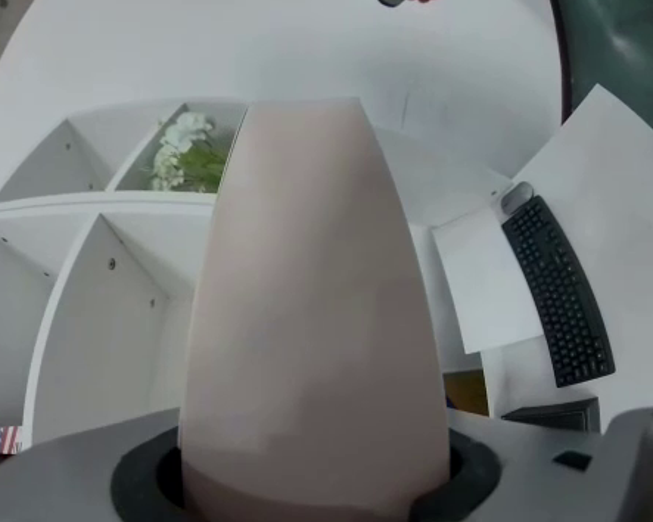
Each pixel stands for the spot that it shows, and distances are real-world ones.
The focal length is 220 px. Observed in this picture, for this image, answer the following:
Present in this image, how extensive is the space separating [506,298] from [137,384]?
788 millimetres

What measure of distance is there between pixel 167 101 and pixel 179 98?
2.3 cm

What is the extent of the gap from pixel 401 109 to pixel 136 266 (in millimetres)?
787

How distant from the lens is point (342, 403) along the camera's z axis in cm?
6.9

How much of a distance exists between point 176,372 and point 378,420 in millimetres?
387

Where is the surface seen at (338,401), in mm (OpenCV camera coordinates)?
(5, 50, 69)

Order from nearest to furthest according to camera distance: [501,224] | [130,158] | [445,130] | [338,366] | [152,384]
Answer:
[338,366]
[130,158]
[152,384]
[501,224]
[445,130]

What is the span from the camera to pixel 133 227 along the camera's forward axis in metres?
0.206

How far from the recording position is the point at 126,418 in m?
0.193

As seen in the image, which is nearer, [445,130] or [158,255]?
[158,255]

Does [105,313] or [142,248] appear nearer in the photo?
[105,313]

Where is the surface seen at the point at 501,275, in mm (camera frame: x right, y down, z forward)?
(457, 25, 505)

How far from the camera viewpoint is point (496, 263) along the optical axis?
0.525 m

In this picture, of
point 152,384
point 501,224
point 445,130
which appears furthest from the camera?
point 445,130

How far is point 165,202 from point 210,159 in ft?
0.391

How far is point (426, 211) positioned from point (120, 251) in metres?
0.704

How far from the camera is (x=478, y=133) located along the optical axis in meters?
0.680

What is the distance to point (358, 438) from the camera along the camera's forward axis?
64 millimetres

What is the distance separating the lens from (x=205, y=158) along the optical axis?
0.283m

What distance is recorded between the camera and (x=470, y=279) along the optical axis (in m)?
0.569

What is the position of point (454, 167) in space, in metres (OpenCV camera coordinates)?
(0.307, -0.229, 0.489)

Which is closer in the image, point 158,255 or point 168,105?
point 158,255

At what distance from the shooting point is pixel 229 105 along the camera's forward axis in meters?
0.355
